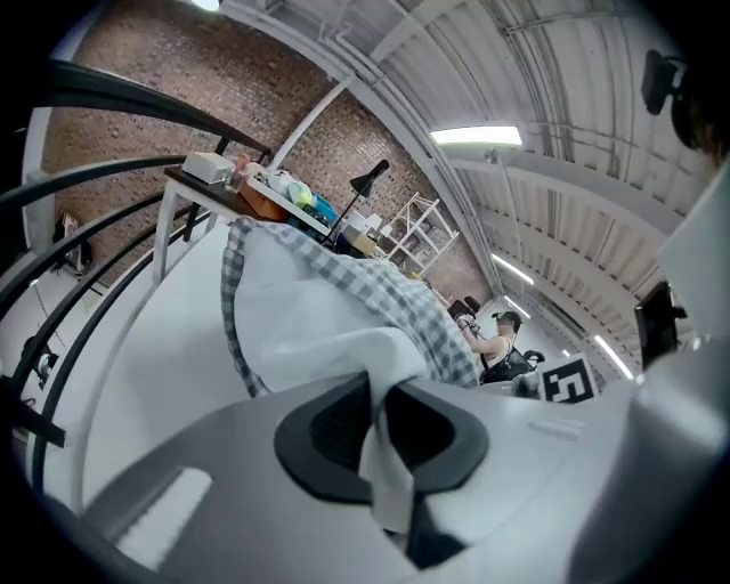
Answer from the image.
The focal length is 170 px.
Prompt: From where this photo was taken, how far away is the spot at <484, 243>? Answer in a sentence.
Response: From the lens, the spot at <484, 243> is about 392 centimeters away.

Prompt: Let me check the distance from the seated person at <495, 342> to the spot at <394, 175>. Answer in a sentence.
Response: The actual distance between the seated person at <495, 342> and the spot at <394, 175> is close to 290 centimeters.

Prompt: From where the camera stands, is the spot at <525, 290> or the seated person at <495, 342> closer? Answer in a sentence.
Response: Measured from the camera, the closer of the spot at <525, 290> and the seated person at <495, 342> is the seated person at <495, 342>.

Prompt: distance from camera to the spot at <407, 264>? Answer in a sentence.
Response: The range from the camera to the spot at <407, 264> is 393 centimeters.

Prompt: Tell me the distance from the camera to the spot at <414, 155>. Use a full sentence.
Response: The distance from the camera to the spot at <414, 155> comes out to 254 centimeters.

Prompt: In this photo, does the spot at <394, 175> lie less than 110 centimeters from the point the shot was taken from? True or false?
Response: False

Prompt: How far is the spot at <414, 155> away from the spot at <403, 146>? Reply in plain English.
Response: Straight-line distance, the spot at <414, 155> to the spot at <403, 146>: 26 centimeters.

